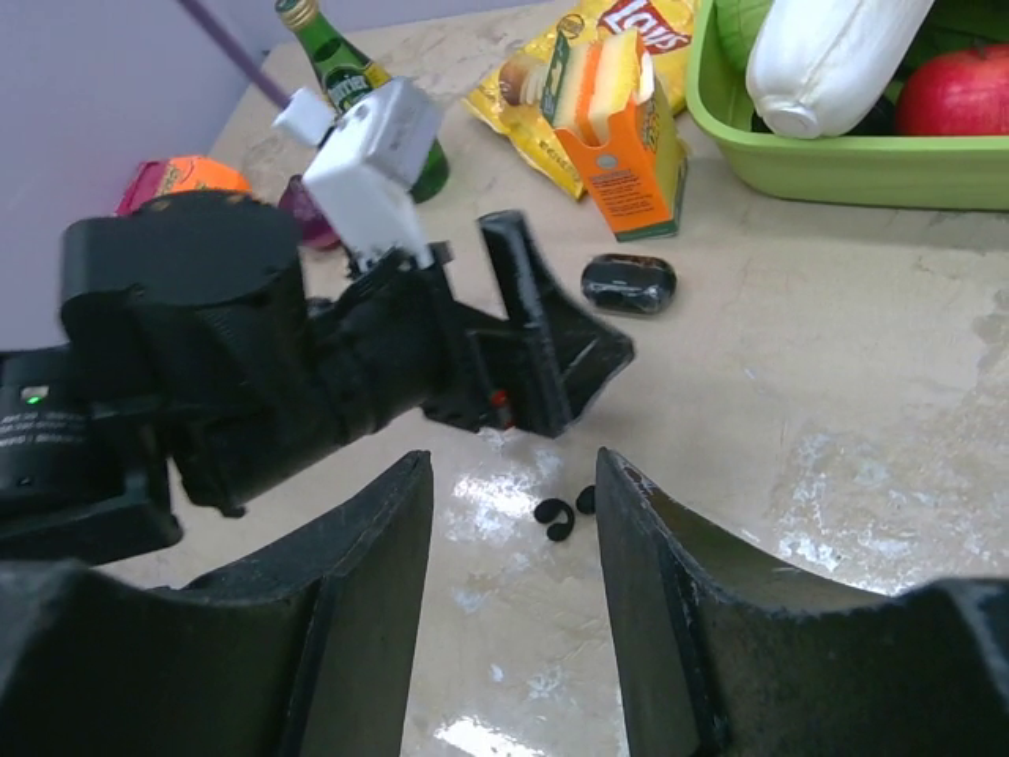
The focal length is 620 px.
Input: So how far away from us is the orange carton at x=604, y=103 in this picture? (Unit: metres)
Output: 0.359 metres
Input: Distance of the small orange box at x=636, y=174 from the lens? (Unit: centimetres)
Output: 39.3 centimetres
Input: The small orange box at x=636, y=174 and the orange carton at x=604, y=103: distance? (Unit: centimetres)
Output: 5.1 centimetres
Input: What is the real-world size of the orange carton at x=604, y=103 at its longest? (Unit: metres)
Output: 0.132 metres
